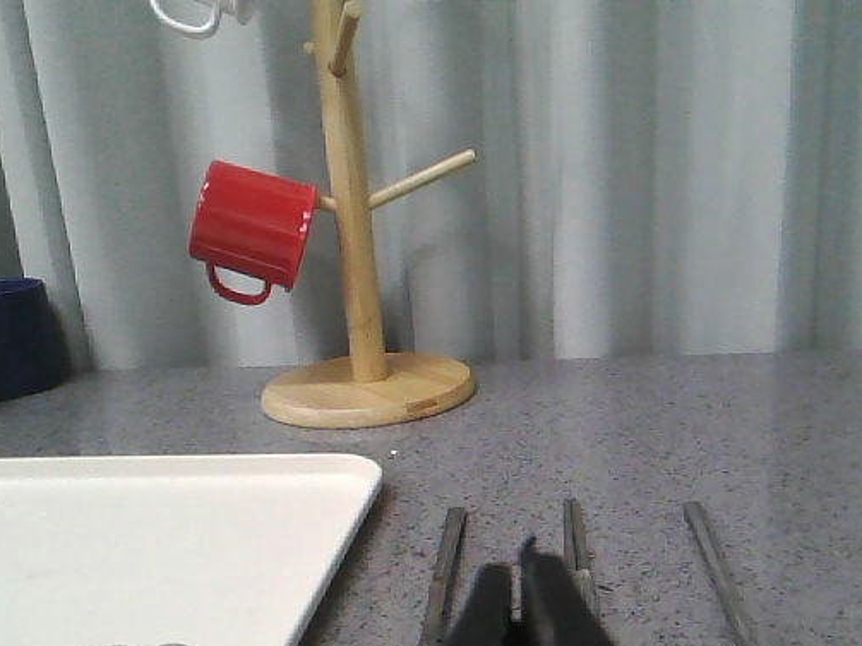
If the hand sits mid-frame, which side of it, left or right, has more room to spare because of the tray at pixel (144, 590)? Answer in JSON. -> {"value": "right"}
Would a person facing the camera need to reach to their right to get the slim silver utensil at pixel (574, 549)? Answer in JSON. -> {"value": "no"}
